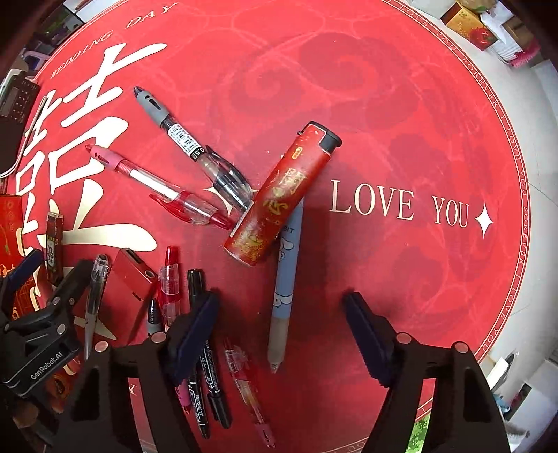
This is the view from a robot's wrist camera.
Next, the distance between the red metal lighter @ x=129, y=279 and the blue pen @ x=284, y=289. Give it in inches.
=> 3.4 inches
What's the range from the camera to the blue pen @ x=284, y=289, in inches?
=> 3.8 inches
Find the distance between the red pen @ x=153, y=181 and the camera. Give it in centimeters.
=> 9.5 centimeters
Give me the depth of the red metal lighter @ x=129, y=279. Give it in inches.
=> 3.9 inches
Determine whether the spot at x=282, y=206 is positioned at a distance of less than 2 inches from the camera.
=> no
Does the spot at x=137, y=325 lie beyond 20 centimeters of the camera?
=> no
